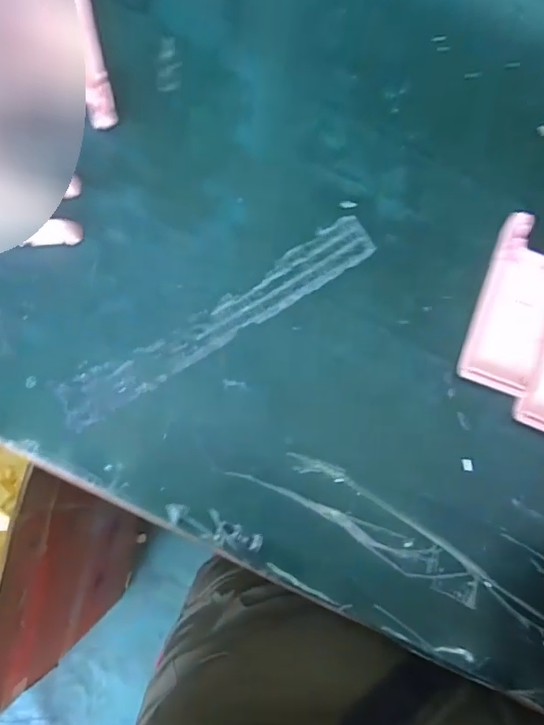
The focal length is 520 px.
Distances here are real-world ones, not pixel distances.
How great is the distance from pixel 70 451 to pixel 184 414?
0.067 metres

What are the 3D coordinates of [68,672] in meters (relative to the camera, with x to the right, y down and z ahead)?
(-0.384, 0.588, 0.902)

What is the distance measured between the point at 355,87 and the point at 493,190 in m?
0.107

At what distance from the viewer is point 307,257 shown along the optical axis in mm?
320

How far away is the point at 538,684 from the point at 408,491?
0.419ft

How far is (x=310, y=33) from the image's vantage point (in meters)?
0.350

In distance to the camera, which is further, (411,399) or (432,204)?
(432,204)

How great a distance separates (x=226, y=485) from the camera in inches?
11.21

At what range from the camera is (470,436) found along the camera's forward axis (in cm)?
29.8

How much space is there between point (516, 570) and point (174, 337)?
9.31 inches

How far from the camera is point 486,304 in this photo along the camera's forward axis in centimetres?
31.4

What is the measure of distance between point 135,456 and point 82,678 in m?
0.867

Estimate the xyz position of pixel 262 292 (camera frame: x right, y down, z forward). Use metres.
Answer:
(-0.005, -0.039, 0.311)

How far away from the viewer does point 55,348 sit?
295mm

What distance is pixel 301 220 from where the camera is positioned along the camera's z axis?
0.324 m

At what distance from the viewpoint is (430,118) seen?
347 mm

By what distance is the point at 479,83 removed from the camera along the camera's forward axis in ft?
1.154

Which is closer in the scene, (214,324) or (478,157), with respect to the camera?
(214,324)

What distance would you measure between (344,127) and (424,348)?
14.7 cm

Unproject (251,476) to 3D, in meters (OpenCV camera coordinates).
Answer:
(-0.011, 0.066, 0.287)
